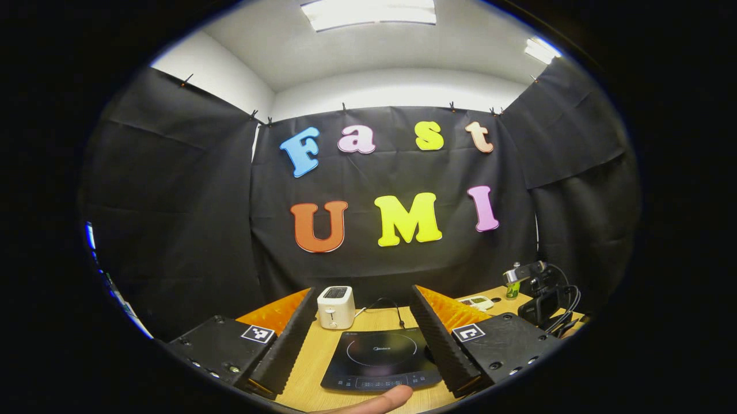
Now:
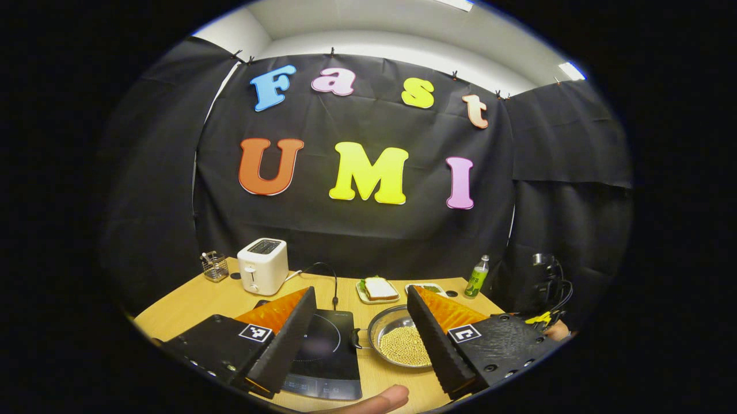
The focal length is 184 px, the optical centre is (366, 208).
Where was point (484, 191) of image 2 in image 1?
[505, 208]
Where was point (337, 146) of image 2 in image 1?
[376, 201]
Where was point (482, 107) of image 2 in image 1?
[484, 131]
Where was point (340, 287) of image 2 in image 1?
[403, 313]
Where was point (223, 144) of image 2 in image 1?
[273, 210]
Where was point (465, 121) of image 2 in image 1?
[474, 151]
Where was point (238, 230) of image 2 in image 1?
[303, 283]
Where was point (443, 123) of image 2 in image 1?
[457, 159]
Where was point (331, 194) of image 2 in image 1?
[380, 243]
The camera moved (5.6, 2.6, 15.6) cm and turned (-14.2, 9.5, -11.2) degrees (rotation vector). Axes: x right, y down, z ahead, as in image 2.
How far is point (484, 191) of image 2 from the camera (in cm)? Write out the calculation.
Match in image 1: (505, 208)
Lens distortion: too large to triangulate
Estimated depth ≈ 83.3 cm
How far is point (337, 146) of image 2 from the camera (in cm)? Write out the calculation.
Match in image 1: (376, 201)
Lens distortion: too large to triangulate
Estimated depth ≈ 76.7 cm
